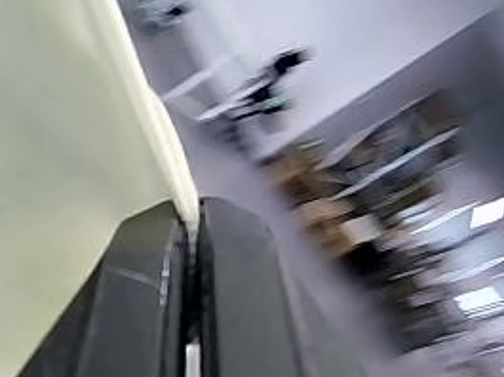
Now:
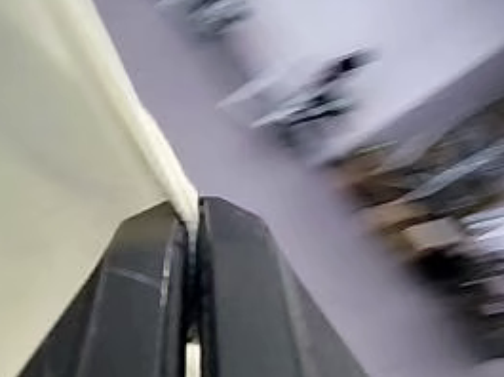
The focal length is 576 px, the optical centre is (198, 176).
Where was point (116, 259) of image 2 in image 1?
on the gripper
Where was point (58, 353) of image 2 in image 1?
on the gripper
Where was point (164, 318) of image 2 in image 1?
on the gripper
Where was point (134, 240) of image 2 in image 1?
on the gripper
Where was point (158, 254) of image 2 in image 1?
on the gripper
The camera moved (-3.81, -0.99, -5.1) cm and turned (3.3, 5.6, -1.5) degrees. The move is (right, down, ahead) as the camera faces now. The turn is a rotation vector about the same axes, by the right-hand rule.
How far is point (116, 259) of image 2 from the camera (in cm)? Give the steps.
Same point in image 1: it moves with the camera, so can't triangulate
Estimated depth ≈ 7.4 cm
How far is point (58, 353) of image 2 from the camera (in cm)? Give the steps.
Same point in image 1: it moves with the camera, so can't triangulate
Estimated depth ≈ 6.4 cm
